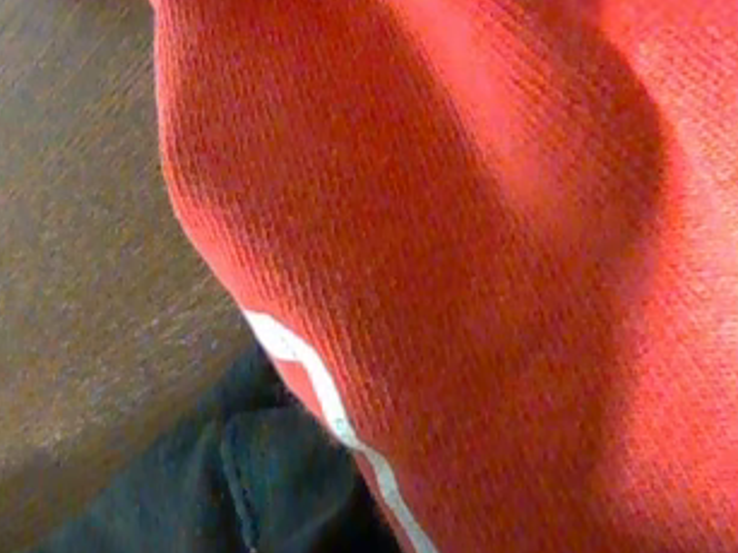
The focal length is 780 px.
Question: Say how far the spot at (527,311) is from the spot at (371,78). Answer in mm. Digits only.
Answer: 27

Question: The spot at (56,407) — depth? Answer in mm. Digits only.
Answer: 160

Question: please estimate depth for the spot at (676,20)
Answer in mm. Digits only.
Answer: 67

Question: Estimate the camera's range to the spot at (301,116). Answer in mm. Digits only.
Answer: 76

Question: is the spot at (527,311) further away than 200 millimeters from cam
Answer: no

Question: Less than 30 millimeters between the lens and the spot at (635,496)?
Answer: no

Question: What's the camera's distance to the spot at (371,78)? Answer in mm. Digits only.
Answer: 76

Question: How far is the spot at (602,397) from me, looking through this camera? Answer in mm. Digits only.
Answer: 68

